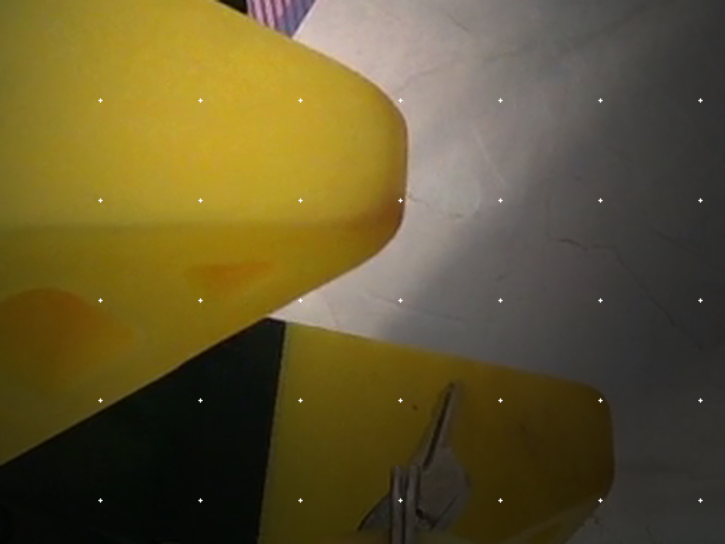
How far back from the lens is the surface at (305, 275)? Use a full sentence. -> From the lens, the surface at (305, 275) is about 68 mm away.
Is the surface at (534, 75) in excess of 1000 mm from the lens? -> no
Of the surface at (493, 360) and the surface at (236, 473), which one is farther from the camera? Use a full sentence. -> Between the surface at (493, 360) and the surface at (236, 473), the one that lies farther from the camera is the surface at (493, 360).
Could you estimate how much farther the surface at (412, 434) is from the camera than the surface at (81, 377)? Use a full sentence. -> Relative to the camera, the surface at (412, 434) is deeper than the surface at (81, 377) by 64 mm.
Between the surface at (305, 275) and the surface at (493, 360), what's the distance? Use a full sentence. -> The surface at (305, 275) and the surface at (493, 360) sit about 290 mm from each other.
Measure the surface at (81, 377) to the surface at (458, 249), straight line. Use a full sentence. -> The real-world distance between the surface at (81, 377) and the surface at (458, 249) is approximately 332 mm.
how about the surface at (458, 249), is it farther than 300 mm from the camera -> yes
